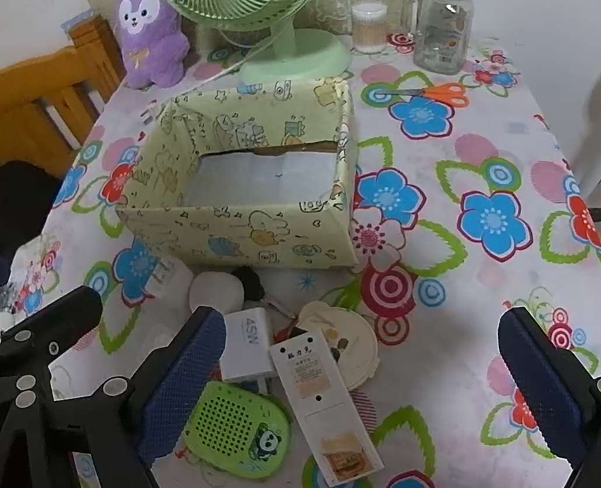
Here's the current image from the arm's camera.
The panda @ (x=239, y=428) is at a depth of 264 mm.
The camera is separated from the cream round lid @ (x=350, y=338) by 286 mm.
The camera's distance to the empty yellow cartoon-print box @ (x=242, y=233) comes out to 276 mm.
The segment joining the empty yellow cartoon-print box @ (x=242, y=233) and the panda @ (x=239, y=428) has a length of 159 mm.
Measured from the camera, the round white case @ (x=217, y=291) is 316 mm away.
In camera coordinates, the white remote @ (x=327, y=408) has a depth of 245 mm.
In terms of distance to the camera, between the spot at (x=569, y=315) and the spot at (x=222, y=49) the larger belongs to the spot at (x=222, y=49).
